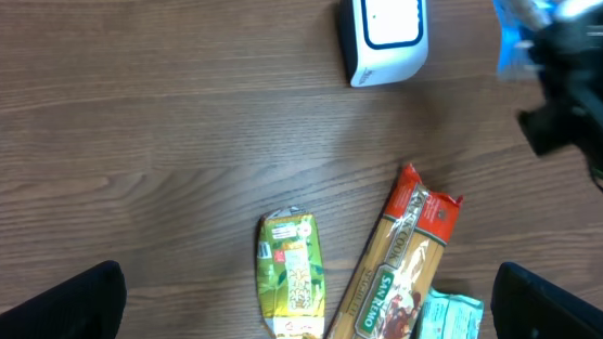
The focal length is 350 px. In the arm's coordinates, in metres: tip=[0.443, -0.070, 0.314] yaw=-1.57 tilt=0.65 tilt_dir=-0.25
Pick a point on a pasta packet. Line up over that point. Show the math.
Pasta packet: pixel (385, 295)
Spot straight below the gripper: (251, 232)
Offset right in the picture ≈ 0.144 m
Offset up in the picture ≈ -0.065 m
Picture right, in the arm's axes = (cos(yaw), sin(yaw)) = (cos(-1.57), sin(-1.57)) = (0.001, -1.000)
Picture up, in the arm's axes = (-sin(yaw), cos(yaw)) = (1.000, 0.001)
Move = offset right × picture right + offset up × picture up = 0.144 × (0.001, -1.000) + (-0.065) × (1.000, 0.001) = (-0.065, -0.144) m
Target = tip + move = (0.443, -0.070) + (-0.065, -0.144) = (0.378, -0.214) m
Distance to move = √((-0.065)² + (-0.144)²) = 0.158 m
Already lined up (within 0.02 m)? 0.158 ≥ 0.02, so no
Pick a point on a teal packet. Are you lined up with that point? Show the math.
Teal packet: pixel (450, 312)
Spot straight below the gripper: (251, 232)
Offset right in the picture ≈ 0.227 m
Offset up in the picture ≈ -0.089 m
Picture right, in the arm's axes = (cos(yaw), sin(yaw)) = (cos(-1.57), sin(-1.57)) = (0.001, -1.000)
Picture up, in the arm's axes = (-sin(yaw), cos(yaw)) = (1.000, 0.001)
Move = offset right × picture right + offset up × picture up = 0.227 × (0.001, -1.000) + (-0.089) × (1.000, 0.001) = (-0.089, -0.227) m
Target = tip + move = (0.443, -0.070) + (-0.089, -0.227) = (0.354, -0.297) m
Distance to move = √((-0.089)² + (-0.227)²) = 0.244 m
Lined up (within 0.02 m)? 0.244 ≥ 0.02, so no
